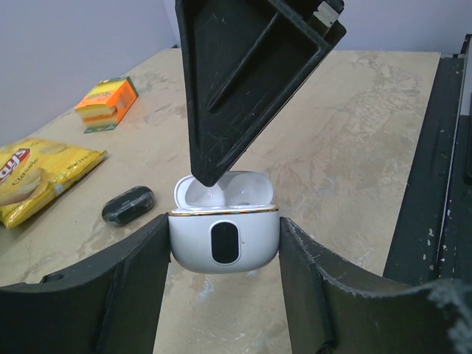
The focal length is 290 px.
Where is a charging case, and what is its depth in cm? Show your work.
Pixel: (225, 224)
Edge pixels: (170, 227), (278, 218)
Size in pixels = √((278 - 170)² + (227 - 218)²) = 108 px
True size ≈ 5.0 cm
Distance from the camera = focal length · true size / size in pixels = 290 · 5.0 / 108 = 13.4 cm
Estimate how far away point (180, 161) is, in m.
0.430
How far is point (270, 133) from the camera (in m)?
0.438
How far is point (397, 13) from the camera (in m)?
0.548
